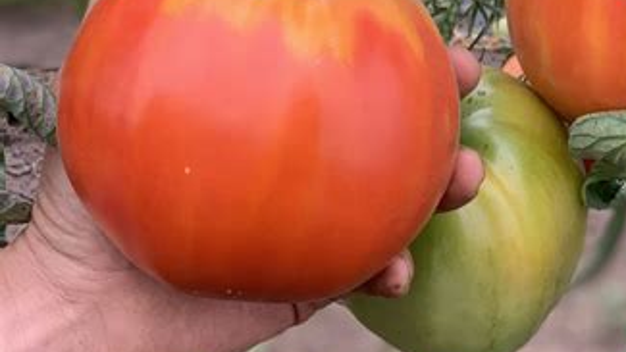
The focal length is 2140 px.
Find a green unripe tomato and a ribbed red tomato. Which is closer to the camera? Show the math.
Green unripe tomato: pixel (492, 239), depth ≈ 71.2 cm
Ribbed red tomato: pixel (259, 120), depth ≈ 59.2 cm
Depths: 59.2 < 71.2
Closer to the camera: ribbed red tomato
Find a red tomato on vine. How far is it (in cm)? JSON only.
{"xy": [607, 22], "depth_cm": 68.0}
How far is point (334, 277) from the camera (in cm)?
61.7
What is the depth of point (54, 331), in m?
0.748
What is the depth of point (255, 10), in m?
0.599
